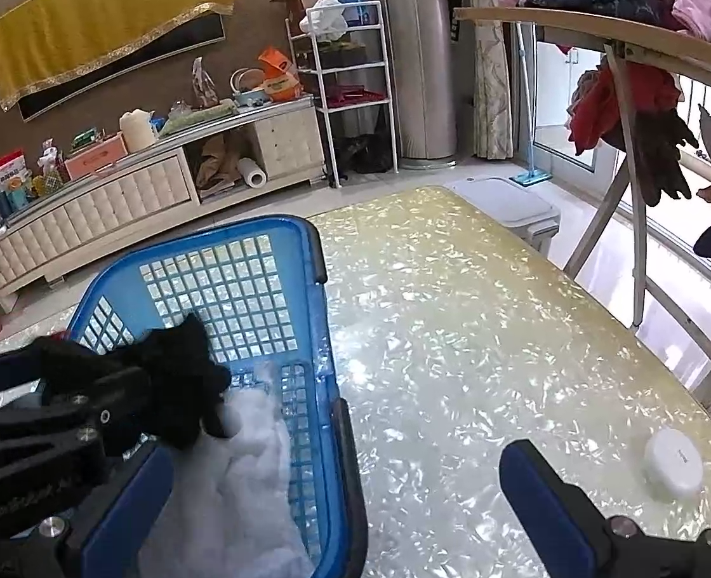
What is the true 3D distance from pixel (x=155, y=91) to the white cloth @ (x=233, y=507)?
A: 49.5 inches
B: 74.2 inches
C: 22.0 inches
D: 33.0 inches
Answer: B
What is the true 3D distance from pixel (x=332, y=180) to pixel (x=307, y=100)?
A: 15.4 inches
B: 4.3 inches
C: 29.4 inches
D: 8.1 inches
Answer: A
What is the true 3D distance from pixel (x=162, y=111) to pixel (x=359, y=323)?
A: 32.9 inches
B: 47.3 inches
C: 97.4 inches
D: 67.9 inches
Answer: D
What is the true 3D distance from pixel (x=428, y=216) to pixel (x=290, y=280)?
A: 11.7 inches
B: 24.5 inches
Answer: A
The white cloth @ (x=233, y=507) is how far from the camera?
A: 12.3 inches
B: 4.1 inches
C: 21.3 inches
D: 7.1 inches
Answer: D
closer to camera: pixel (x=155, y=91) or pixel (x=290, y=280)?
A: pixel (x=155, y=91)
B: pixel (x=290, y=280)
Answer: B
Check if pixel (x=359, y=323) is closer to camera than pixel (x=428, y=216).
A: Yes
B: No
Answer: A
